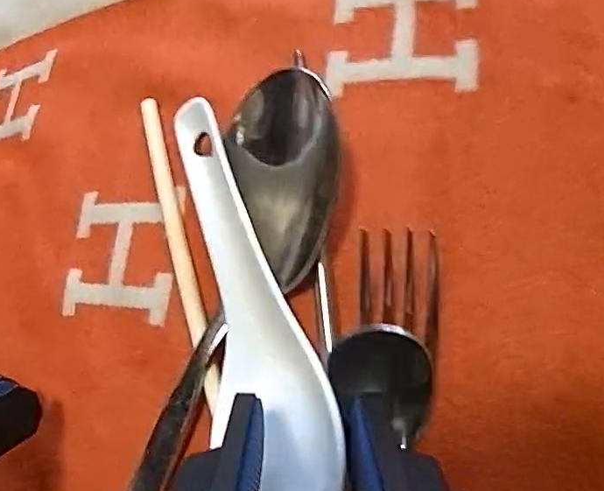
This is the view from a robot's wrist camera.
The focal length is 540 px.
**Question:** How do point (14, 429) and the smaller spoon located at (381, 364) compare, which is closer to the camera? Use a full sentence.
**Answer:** In this photo, of point (14, 429) and the smaller spoon located at (381, 364), the one closer to the camera is the smaller spoon located at (381, 364).

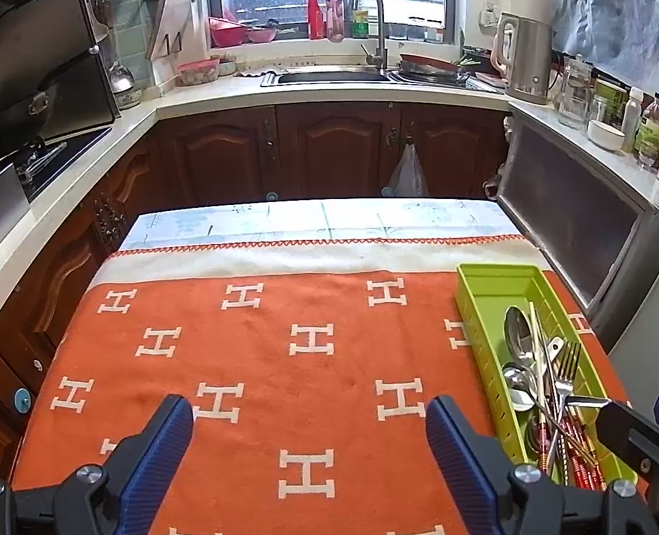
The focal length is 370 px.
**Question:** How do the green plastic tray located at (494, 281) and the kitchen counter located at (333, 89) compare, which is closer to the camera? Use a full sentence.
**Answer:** In this photo, of the green plastic tray located at (494, 281) and the kitchen counter located at (333, 89), the one closer to the camera is the green plastic tray.

